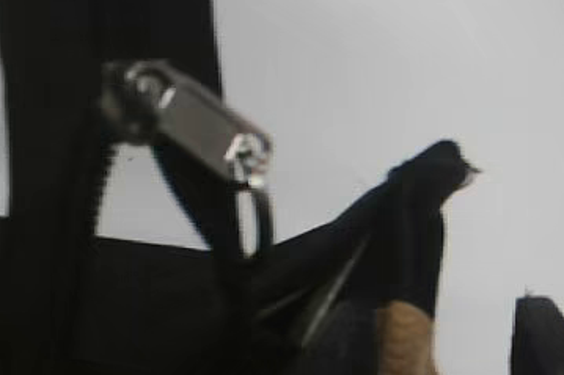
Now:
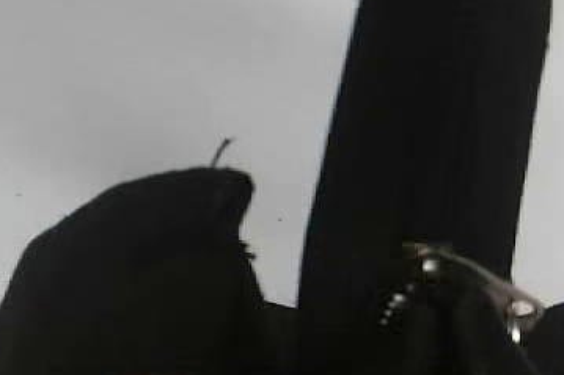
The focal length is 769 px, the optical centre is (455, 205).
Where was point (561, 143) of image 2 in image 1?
[425, 70]
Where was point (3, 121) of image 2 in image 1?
out of view
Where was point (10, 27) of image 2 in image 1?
out of view
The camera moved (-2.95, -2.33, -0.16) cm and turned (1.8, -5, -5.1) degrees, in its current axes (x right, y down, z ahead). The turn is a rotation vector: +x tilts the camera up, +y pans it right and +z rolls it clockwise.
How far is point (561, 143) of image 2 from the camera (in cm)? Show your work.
Match in image 1: (425, 70)
Lens distortion: small
Corrected for the turn = (425, 70) rotated by (-1.8, 5, 5.1) degrees = (503, 95)
Shift in x = 503 - 561 = -58 px
Pixels from centre = 503 - 455 = 48 px
Depth = (focal length × move right - pixels from centre × move ahead) / shift = (769 × (-2.95) - 48 × (-0.16)) / (-58) = (-2268.55 - (-7.68)) / (-58) = -2260.87 / (-58) = 39.0 cm
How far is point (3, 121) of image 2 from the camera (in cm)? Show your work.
Match in image 1: out of view, so can't triangulate
Depth ≈ 26.3 cm
